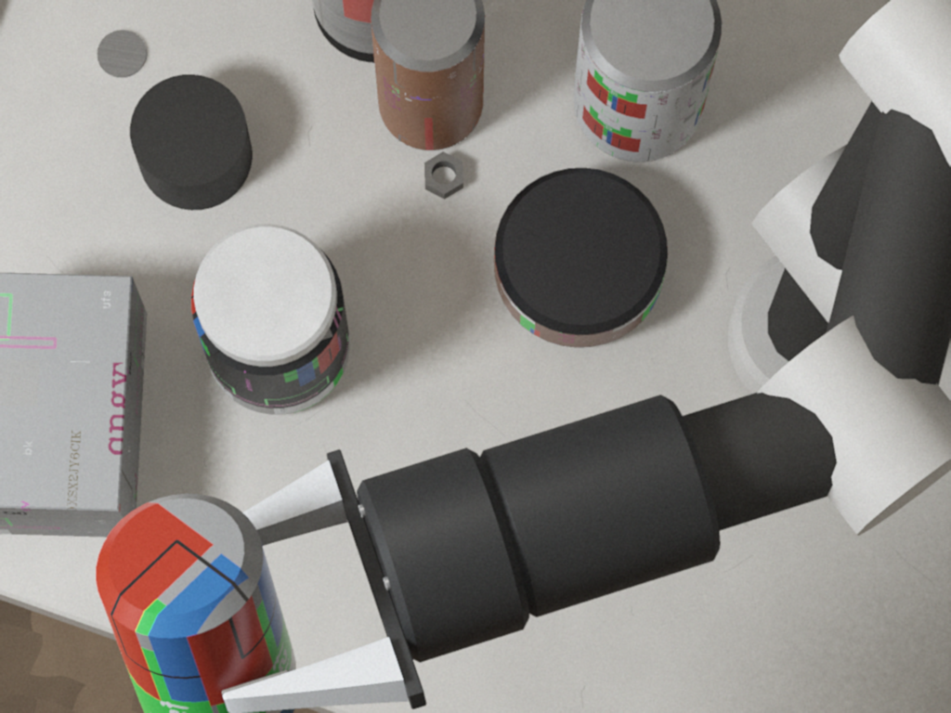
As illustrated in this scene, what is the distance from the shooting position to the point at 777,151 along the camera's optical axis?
1.592 meters

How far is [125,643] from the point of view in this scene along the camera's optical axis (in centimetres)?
114.8

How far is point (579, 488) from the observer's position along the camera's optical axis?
1.165m

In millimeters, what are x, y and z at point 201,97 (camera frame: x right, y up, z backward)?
(-135, 127, -1552)

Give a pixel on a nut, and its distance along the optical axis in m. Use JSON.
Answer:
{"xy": [443, 162], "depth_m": 1.583}

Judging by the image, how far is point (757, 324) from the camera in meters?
1.535

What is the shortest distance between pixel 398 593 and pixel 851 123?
53.2 centimetres

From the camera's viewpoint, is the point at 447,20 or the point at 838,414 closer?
the point at 838,414

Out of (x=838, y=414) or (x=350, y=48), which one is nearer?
(x=838, y=414)

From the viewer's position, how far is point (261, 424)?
5.115ft

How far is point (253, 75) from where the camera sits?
1600mm

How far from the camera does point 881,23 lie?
118.2cm

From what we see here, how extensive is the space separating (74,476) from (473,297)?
22.7 centimetres

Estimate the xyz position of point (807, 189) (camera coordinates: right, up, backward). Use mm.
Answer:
(143, 72, -1365)

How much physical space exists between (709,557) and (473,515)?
0.094 m

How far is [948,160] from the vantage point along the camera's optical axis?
1.181m

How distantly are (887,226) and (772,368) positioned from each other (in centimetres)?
34.9

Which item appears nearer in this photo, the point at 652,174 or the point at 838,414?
the point at 838,414
